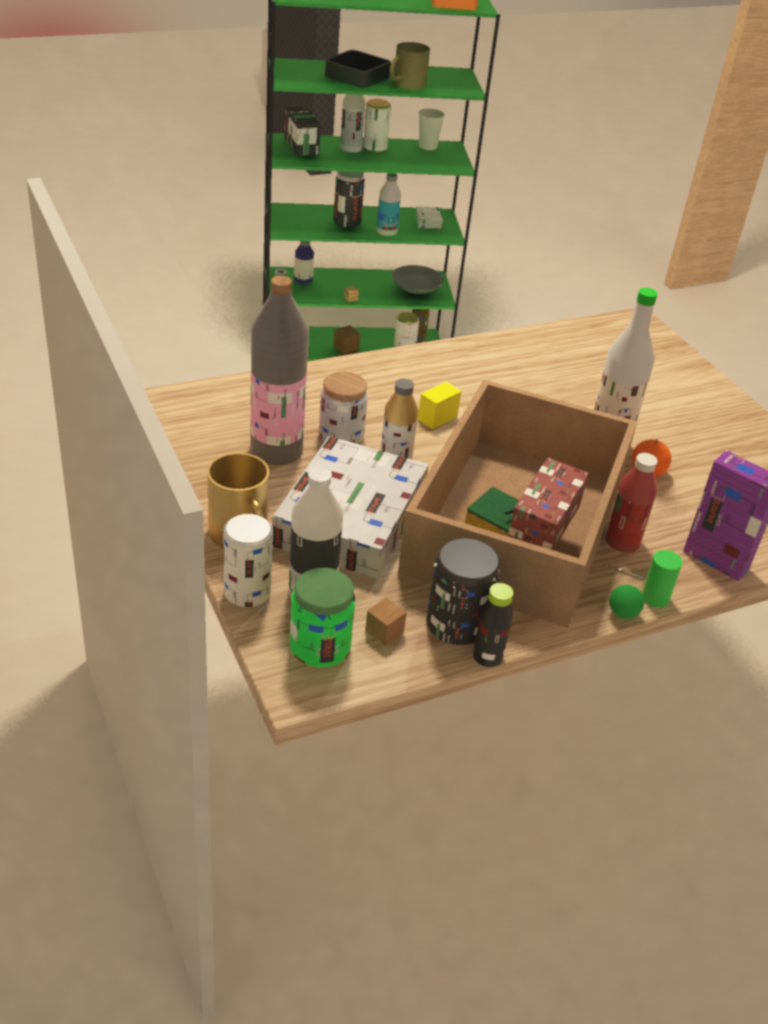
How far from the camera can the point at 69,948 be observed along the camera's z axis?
1842mm

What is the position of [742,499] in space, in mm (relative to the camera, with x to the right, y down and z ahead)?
(521, -18, 1622)

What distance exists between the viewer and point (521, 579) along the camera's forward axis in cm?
156.5

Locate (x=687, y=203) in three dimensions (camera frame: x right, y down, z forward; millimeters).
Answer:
(994, -1011, 3655)

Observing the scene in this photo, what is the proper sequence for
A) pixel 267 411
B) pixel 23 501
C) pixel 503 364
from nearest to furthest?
1. pixel 267 411
2. pixel 503 364
3. pixel 23 501

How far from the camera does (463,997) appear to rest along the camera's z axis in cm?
183.5

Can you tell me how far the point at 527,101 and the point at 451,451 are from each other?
3.92 meters

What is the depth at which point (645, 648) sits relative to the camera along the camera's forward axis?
2490 millimetres

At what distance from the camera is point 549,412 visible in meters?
1.83

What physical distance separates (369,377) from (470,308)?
164.7 cm

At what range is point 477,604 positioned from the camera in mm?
1488

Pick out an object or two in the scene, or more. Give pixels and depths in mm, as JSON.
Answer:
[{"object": "block", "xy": [439, 405], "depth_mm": 1909}, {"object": "bottle", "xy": [494, 626], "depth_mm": 1466}]

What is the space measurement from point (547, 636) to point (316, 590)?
13.83 inches

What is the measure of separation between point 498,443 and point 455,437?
0.20 metres

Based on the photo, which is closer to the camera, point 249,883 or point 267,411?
point 267,411

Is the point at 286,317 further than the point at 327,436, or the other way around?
the point at 327,436

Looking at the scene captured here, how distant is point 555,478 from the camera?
1649 mm

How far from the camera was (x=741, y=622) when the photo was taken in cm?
258.2
